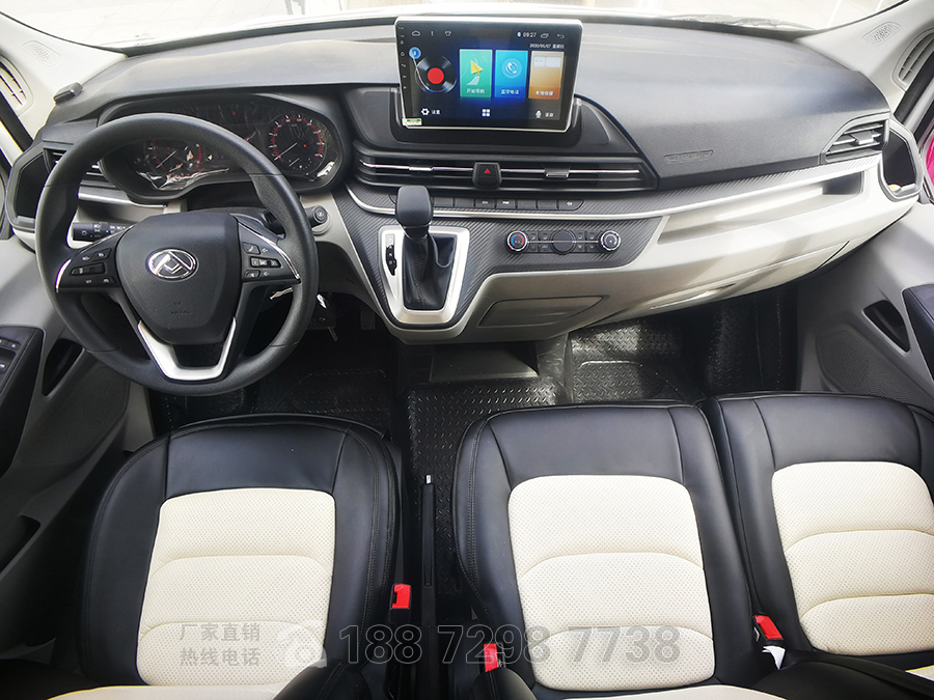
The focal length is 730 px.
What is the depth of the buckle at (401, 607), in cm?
116.2
